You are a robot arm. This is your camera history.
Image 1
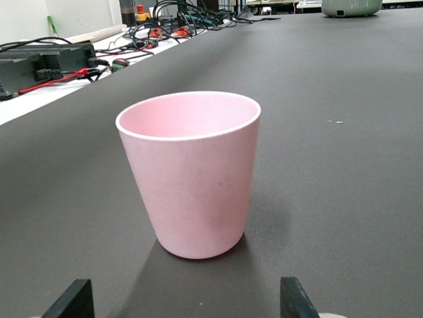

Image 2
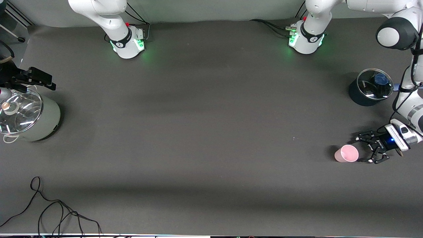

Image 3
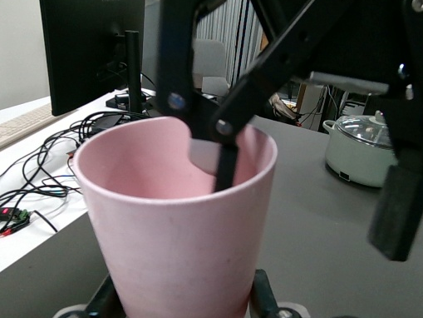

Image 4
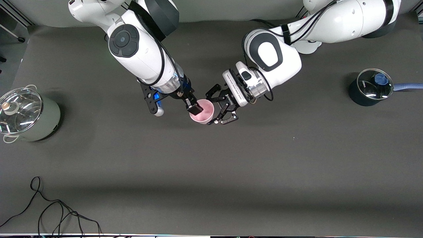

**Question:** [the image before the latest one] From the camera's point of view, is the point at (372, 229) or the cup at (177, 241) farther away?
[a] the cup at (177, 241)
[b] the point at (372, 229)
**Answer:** b

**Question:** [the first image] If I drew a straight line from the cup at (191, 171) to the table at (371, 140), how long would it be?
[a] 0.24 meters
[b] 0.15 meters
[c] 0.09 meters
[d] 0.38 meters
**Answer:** a

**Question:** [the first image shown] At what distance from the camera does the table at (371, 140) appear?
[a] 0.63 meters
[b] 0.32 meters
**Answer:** b

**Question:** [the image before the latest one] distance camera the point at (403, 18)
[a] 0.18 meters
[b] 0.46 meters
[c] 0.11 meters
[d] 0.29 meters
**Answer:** c

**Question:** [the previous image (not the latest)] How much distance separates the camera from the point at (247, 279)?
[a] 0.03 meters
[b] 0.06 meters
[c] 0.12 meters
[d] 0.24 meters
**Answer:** c

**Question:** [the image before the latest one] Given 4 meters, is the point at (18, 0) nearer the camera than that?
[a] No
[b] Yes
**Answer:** b

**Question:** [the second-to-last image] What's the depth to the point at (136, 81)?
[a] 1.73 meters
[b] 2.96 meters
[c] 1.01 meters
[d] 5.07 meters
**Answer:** c

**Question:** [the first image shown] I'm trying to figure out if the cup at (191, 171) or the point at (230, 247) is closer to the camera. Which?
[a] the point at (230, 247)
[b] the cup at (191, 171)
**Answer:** b

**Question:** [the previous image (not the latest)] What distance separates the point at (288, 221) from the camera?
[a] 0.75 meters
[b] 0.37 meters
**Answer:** a

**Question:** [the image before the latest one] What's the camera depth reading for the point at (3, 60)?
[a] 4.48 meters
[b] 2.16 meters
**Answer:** b

